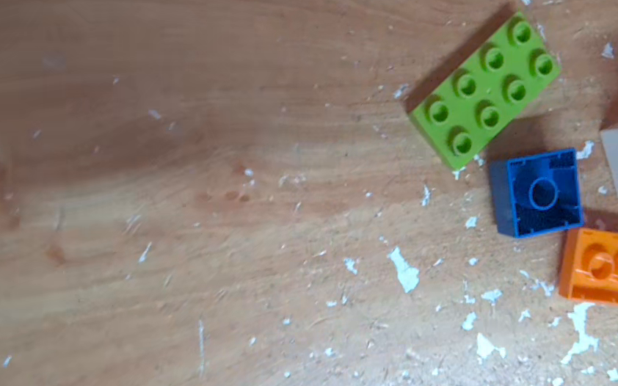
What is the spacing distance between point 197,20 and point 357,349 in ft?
0.479

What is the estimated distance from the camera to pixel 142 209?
0.214 metres

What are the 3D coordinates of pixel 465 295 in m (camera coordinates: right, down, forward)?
(0.074, 0.045, 0.220)

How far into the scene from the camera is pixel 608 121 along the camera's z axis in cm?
22.1

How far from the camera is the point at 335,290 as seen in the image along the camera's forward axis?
0.217 m

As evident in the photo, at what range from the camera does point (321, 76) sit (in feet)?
0.708

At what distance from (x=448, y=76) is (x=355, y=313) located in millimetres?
107

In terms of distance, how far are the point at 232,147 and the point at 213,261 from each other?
0.150ft

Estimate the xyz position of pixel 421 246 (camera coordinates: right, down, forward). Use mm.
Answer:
(52, 23, 219)

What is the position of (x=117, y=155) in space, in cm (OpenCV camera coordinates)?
(-7.4, -1.3, 21.3)

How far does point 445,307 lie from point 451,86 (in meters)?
0.093

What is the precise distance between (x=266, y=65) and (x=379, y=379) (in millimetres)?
138

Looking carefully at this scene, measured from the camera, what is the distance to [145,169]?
8.42 inches

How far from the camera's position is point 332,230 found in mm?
217

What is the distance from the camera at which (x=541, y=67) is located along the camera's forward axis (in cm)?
20.9

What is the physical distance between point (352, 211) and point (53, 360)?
136 millimetres

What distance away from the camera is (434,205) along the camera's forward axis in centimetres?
21.8

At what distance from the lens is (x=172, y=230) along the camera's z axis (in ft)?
0.704
